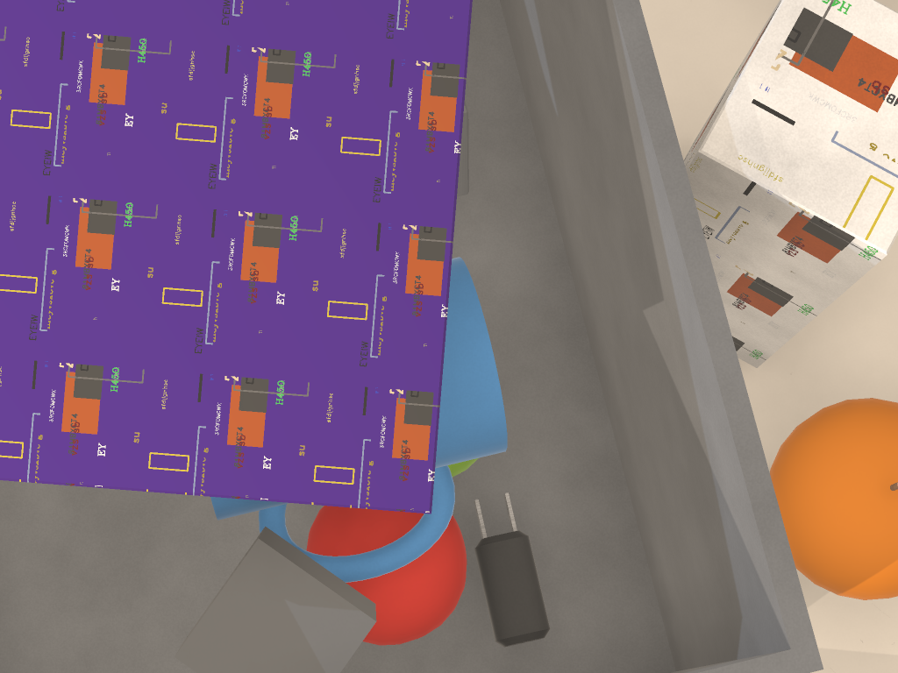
Operator: Work out how far the charger near (510, 584) is from the camera's viewpoint. Report lengths in centimeters.
Robot: 83.2 centimetres
Operator: Which of the spot at pixel (255, 531) and the box near (801, 167) is at the front, depth-wise?
Robot: the box near (801, 167)
Operator: Depth reading at the spot at pixel (611, 622) (centimeters)?
Robot: 85.3 centimetres
Operator: The spot at pixel (622, 437) vs the spot at pixel (750, 420): is the first one nearer the camera? (Y/N)
Robot: N
Operator: Do you think the spot at pixel (447, 494) or the spot at pixel (105, 411) is closer to the camera?
Robot: the spot at pixel (105, 411)
Operator: Tell me the distance from the viewpoint to the block near (279, 617). Report lengths in centimeters.
Robot: 70.7 centimetres
Operator: How far away does the spot at pixel (128, 202) sit from the point where this was shot (centimeters)?
Robot: 65.2 centimetres
